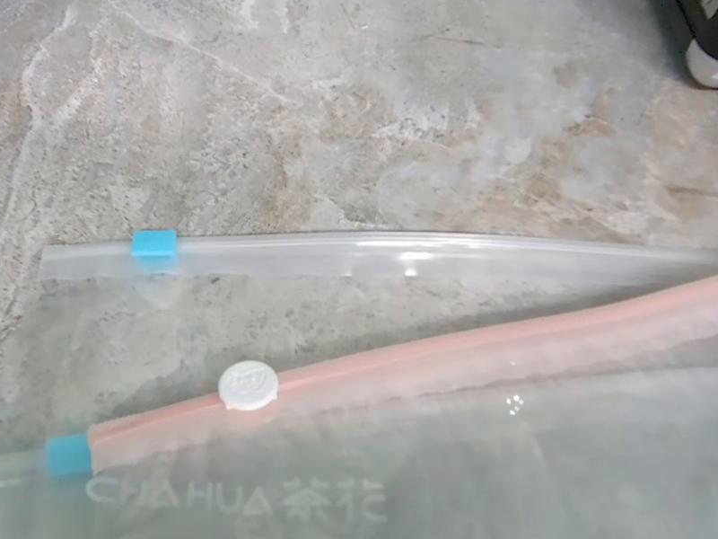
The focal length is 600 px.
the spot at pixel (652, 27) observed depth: 29 cm
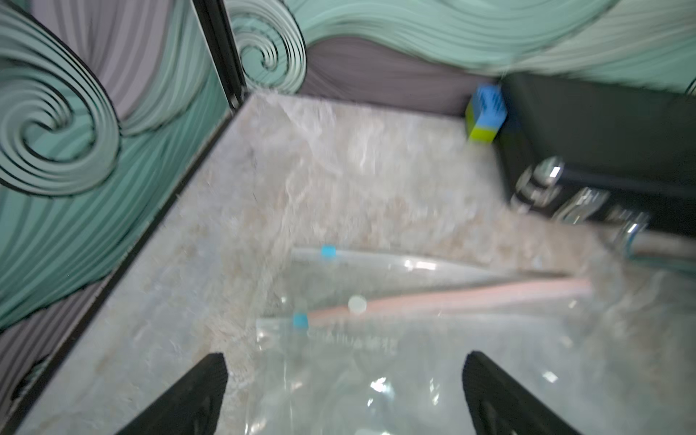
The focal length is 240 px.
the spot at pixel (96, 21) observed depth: 23 cm
